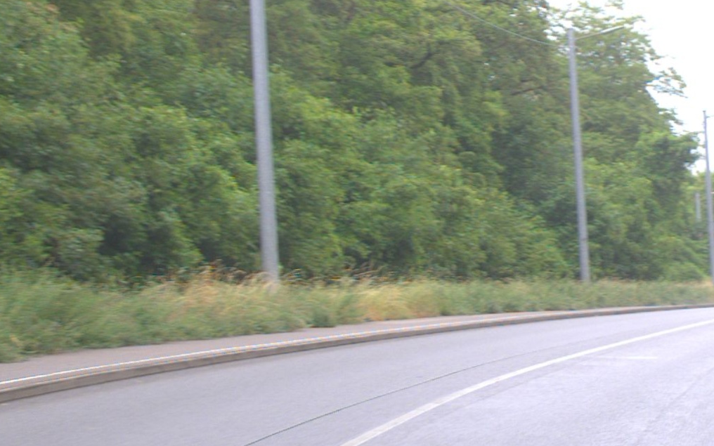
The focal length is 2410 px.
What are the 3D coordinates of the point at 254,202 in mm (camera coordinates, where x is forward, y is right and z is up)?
(47510, -2014, 399)

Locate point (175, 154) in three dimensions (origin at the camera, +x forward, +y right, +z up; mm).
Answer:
(46193, -3477, 1295)

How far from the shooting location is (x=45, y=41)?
38614mm

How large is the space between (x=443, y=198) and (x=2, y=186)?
31618 millimetres

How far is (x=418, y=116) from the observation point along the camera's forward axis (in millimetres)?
73512

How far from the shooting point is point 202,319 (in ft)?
117

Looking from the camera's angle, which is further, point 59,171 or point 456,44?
point 456,44

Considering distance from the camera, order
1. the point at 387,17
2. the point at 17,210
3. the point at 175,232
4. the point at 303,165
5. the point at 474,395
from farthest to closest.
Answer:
the point at 387,17 → the point at 303,165 → the point at 175,232 → the point at 17,210 → the point at 474,395

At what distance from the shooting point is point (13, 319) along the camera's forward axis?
2947cm

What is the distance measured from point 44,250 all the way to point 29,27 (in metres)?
6.85

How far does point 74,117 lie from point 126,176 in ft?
16.1

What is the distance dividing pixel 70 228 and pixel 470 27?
135ft

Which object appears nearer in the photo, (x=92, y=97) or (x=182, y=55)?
(x=92, y=97)

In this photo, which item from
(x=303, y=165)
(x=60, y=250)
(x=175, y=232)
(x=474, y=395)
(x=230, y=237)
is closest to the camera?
(x=474, y=395)

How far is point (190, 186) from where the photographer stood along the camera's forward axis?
46.3 m

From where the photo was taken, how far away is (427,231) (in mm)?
63805

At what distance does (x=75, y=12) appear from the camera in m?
44.6

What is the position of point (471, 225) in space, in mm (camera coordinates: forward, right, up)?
(71105, 3397, -57)

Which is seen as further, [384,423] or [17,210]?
[17,210]

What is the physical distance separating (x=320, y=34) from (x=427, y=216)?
5.61 meters

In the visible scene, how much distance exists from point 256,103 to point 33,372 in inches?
1075

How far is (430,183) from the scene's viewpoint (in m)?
62.9

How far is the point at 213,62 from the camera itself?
55.1 meters
